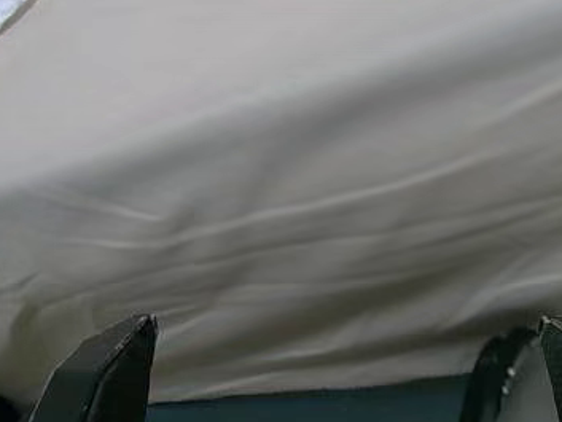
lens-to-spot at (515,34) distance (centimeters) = 17.2
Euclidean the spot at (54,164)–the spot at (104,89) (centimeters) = 3.0
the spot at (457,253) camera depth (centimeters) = 23.0
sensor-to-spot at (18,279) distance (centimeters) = 24.7
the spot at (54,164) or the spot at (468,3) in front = spot at (468,3)
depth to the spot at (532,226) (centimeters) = 21.7
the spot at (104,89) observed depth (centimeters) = 20.9
